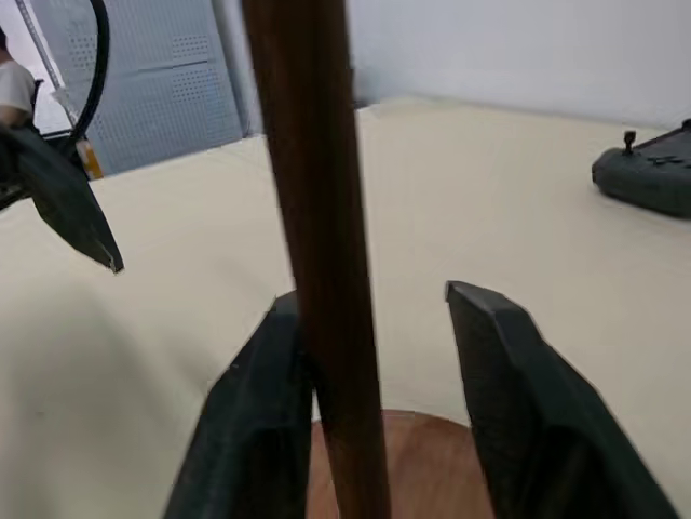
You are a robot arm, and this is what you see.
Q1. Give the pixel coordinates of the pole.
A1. <319, 216>

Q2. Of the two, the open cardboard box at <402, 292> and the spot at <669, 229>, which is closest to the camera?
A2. not visible

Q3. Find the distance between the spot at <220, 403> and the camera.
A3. 6.3 centimeters

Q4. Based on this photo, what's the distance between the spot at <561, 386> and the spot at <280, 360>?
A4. 4.3 centimeters

